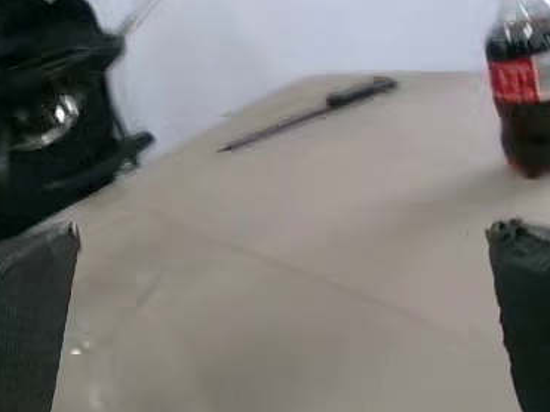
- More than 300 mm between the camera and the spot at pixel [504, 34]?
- Yep
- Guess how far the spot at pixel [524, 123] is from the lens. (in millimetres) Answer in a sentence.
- The spot at pixel [524, 123] sits 437 mm from the camera.
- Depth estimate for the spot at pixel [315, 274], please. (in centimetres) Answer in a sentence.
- From the lens, the spot at pixel [315, 274] is about 43.0 cm away.
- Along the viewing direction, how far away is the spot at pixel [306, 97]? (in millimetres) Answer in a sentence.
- The spot at pixel [306, 97] sits 832 mm from the camera.
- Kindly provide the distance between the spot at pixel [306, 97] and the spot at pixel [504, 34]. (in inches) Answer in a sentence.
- A string stretched from the spot at pixel [306, 97] to the spot at pixel [504, 34] would measure 17.0 in.
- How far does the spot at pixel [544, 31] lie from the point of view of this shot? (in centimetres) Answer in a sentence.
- The camera sees the spot at pixel [544, 31] at a depth of 40.8 cm.
